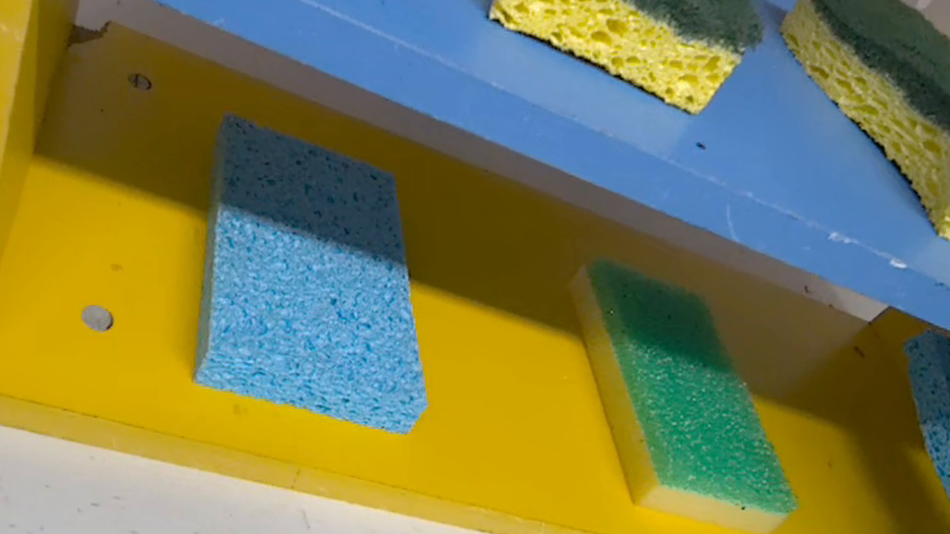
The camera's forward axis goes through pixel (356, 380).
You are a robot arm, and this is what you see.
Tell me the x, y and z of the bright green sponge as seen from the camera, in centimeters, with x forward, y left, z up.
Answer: (34.8, -13.4, -0.9)
